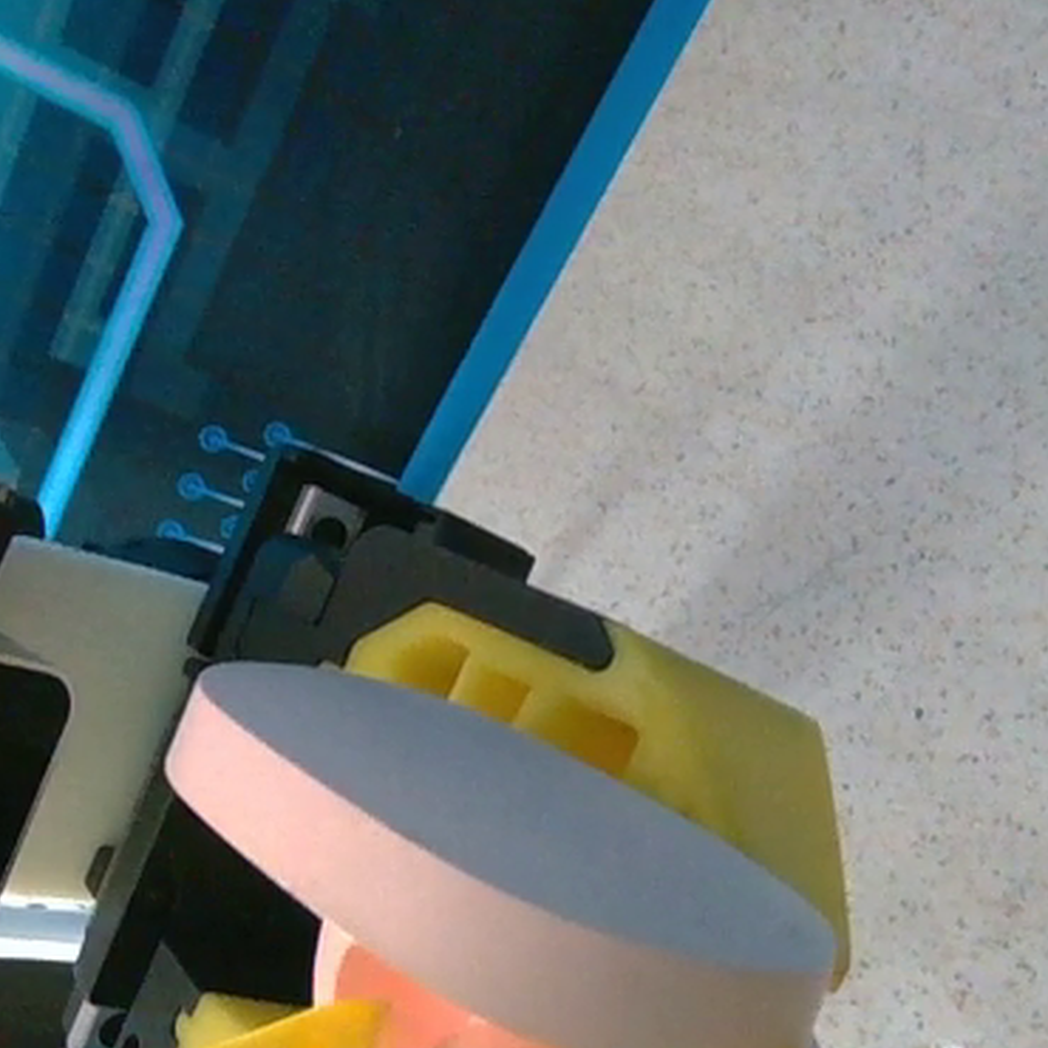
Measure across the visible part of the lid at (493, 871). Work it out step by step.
True size ≈ 5.2 cm
Edge pixels: (185, 717), (810, 1030)
Size in pixels = √((810 - 185)² + (1030 - 717)²) = 699 px
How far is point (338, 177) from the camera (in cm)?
68.0
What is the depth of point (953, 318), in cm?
43.8
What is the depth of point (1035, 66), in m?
0.44
